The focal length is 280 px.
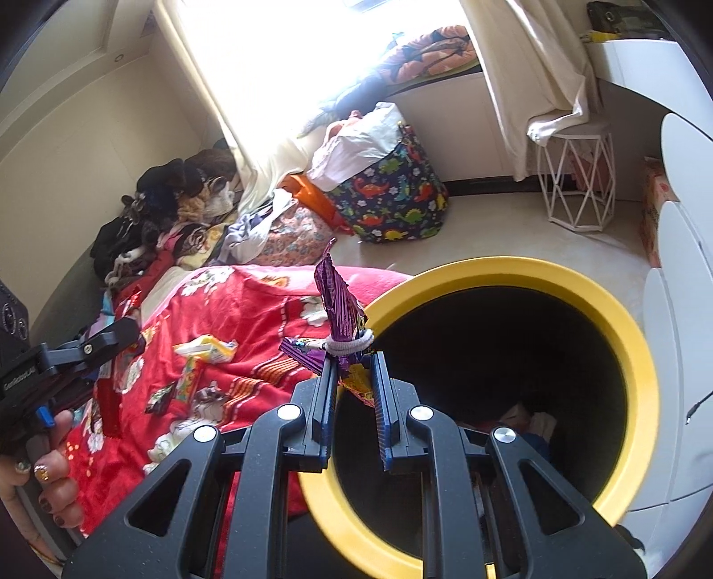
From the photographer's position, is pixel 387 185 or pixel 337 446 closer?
pixel 337 446

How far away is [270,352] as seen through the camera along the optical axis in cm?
31.8

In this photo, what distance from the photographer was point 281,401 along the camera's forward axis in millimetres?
248

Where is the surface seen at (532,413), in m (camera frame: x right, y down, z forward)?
(0.229, 0.157, 0.273)

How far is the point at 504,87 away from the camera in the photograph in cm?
69.5

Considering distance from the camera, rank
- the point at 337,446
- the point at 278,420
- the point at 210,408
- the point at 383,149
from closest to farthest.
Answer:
the point at 278,420 < the point at 337,446 < the point at 210,408 < the point at 383,149

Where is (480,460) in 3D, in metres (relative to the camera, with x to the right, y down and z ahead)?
(0.036, 0.049, 0.062)

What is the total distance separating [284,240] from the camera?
1.416 metres

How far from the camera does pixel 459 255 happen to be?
3.480 ft

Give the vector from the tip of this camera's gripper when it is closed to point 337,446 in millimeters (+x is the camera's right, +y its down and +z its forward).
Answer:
(-15, 84, 60)

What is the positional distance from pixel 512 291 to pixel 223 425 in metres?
0.331

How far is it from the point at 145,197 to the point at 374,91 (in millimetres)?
1565

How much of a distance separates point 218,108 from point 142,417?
5.995 feet

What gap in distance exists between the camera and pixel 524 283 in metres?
0.212

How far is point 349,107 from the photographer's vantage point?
46.91 inches

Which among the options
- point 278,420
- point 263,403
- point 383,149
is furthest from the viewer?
point 383,149

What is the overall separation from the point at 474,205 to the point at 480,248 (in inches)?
13.32

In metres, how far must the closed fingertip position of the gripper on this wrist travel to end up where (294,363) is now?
0.171

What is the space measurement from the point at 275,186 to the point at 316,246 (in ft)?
1.608

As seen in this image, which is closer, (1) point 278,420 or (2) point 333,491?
(1) point 278,420

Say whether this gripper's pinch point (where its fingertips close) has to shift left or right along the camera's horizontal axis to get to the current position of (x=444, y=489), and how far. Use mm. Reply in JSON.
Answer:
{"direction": "right", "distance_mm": 19}

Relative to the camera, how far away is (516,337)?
0.239 meters

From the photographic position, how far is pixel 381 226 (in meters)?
1.243

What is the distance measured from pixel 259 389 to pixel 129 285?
1588 millimetres

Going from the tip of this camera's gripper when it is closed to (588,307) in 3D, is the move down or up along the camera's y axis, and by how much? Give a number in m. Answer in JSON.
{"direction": "up", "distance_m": 0.025}

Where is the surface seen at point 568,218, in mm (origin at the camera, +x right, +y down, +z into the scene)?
(884, -306, 845)

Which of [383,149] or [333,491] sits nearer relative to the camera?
[333,491]
